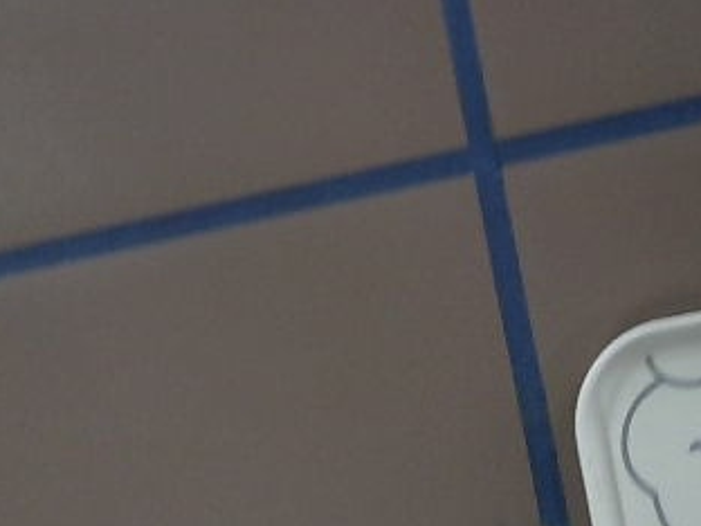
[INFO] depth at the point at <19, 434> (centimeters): 39.9
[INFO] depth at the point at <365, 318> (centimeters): 37.6
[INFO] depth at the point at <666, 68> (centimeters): 35.8
